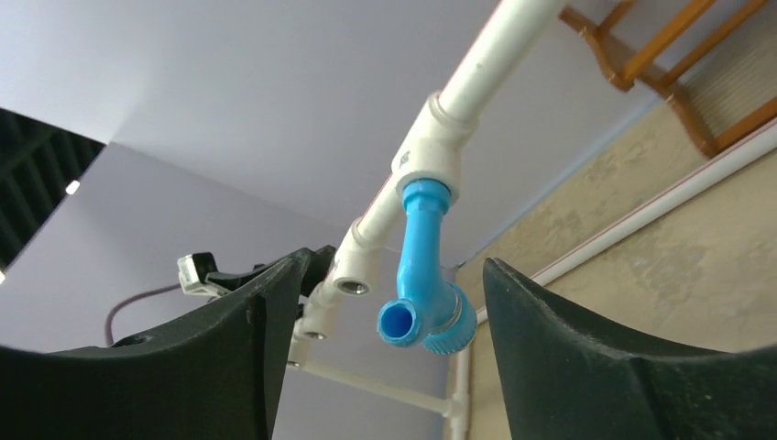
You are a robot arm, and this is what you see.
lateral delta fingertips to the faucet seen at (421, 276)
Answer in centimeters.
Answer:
right: 1.4
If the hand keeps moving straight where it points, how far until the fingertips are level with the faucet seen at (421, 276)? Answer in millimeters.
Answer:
21
